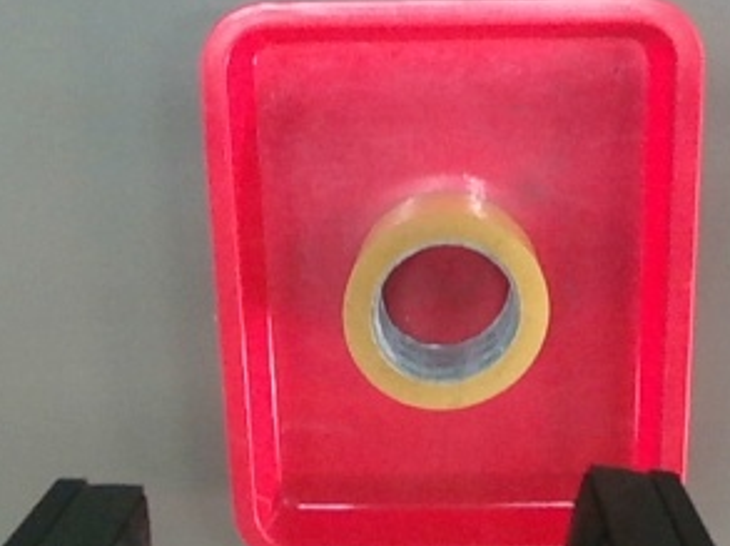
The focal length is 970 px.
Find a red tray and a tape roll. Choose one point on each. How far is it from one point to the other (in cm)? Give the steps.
Red tray: pixel (529, 123), depth ≈ 54.2 cm
Tape roll: pixel (417, 372), depth ≈ 53.2 cm
Gap across the image ≈ 15.2 cm
Depth gap = 54.2 - 53.2 = 1.0 cm
Total distance = √(gap across the image² + depth gap²) = √(15.2² + 1.0²) = 15.2 cm
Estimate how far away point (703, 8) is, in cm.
52.6
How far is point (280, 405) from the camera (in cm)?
58.3
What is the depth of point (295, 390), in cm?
58.1
